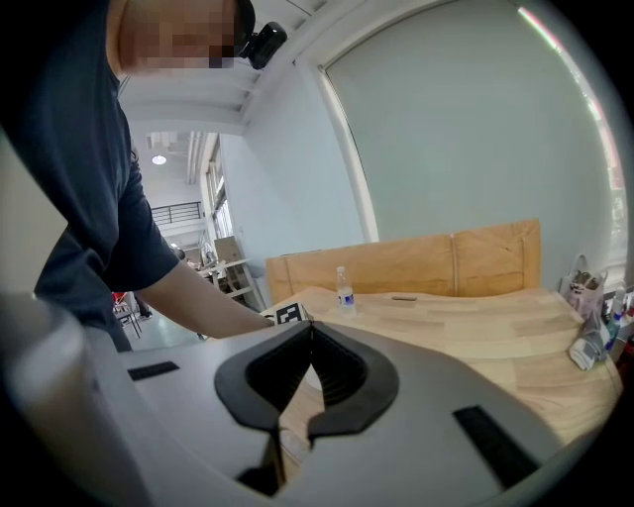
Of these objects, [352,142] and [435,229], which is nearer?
[435,229]

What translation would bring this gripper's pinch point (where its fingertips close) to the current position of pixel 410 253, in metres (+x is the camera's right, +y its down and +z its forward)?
(0.460, -0.040, 0.551)

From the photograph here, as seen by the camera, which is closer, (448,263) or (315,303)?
(448,263)

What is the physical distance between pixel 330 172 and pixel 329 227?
37.2 centimetres

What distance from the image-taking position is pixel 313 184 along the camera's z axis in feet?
3.467

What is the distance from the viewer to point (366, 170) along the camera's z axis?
0.925m

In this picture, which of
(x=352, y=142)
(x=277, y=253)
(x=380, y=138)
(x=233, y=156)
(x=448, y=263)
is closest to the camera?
(x=448, y=263)

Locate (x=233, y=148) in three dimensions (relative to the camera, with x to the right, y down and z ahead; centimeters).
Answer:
(-136.3, -167.2, 198.2)

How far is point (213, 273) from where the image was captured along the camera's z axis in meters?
1.401

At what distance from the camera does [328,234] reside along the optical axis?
41.83 inches

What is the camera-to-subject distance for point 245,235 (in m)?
2.167

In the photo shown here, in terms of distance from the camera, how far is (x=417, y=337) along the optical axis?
38.8 centimetres

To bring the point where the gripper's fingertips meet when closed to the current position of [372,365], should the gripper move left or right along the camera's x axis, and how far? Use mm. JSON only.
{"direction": "right", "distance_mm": 33}

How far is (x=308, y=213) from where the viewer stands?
115.8 centimetres

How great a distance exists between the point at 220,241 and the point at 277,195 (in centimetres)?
156.7

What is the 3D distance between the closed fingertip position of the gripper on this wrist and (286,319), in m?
0.211

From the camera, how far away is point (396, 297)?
674mm

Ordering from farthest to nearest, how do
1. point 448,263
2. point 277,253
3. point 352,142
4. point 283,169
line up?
point 277,253 → point 283,169 → point 352,142 → point 448,263

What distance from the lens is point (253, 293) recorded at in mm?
2055

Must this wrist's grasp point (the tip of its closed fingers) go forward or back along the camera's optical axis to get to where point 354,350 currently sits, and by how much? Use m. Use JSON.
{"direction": "back", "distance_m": 0.036}

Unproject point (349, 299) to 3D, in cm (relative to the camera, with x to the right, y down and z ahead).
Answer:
(13.4, 20.4, 59.9)

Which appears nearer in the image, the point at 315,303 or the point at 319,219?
the point at 315,303

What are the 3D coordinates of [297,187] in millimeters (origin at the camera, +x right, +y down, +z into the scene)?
(-158, -518, 1178)

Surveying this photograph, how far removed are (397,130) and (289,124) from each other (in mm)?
891

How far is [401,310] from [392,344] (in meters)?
0.613

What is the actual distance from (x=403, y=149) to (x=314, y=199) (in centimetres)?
68.7

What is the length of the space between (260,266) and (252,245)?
338 millimetres
